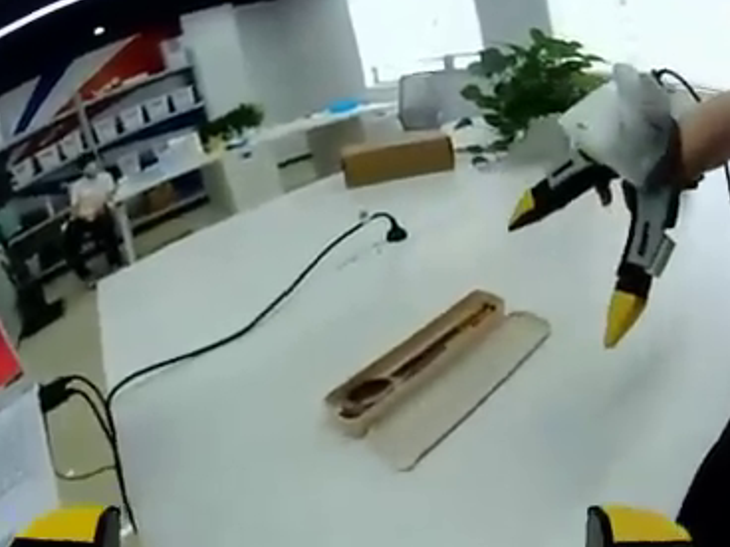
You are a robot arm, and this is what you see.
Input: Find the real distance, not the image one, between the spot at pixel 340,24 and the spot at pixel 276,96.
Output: 1.574 m
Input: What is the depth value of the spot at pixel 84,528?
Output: 0.072 m
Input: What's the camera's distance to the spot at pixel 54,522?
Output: 0.069 m
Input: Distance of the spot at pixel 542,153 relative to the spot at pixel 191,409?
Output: 1.031 m
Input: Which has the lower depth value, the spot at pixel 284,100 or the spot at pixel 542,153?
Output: the spot at pixel 542,153
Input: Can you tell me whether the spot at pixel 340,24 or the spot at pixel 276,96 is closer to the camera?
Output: the spot at pixel 340,24
